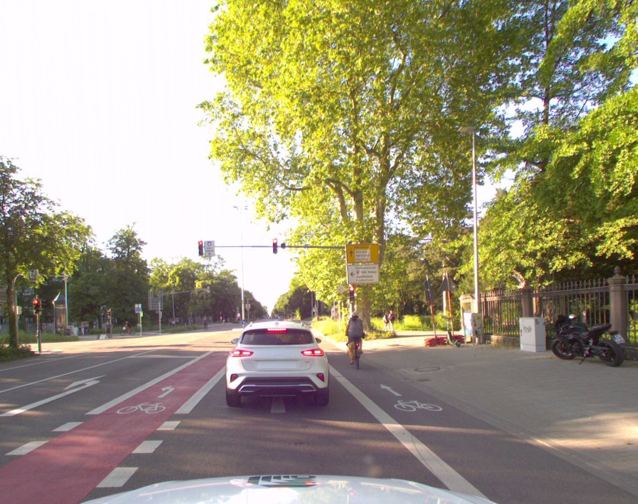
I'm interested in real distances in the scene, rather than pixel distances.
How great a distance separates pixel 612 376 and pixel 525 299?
20.2 feet

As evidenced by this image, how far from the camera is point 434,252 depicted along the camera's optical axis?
256 feet

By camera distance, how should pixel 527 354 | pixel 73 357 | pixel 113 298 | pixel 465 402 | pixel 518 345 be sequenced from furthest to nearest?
pixel 113 298, pixel 73 357, pixel 518 345, pixel 527 354, pixel 465 402

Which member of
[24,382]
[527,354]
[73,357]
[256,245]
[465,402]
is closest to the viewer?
[465,402]

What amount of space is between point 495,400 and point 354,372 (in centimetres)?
463

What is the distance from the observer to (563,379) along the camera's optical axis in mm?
8645

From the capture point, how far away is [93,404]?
7.01 metres

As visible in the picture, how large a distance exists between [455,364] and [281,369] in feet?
23.0

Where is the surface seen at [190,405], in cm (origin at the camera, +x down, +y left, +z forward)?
(267, 229, 688)

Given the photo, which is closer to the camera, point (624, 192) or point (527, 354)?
point (624, 192)

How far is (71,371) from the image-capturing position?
39.0ft

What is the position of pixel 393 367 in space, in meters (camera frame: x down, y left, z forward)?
(3.42, -2.17, 12.28)

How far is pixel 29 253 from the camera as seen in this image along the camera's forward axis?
68.6ft

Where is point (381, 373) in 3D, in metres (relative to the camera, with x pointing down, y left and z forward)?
(3.32, -1.68, 11.36)

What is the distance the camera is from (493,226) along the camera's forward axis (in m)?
18.9

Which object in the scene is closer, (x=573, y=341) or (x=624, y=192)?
(x=624, y=192)

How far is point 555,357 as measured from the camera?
1147 centimetres

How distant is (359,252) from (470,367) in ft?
42.5

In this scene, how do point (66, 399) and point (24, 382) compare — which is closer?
point (66, 399)

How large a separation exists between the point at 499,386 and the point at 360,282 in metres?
14.9

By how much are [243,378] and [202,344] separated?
1800cm

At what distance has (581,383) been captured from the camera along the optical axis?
822cm

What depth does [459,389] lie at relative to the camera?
8620mm
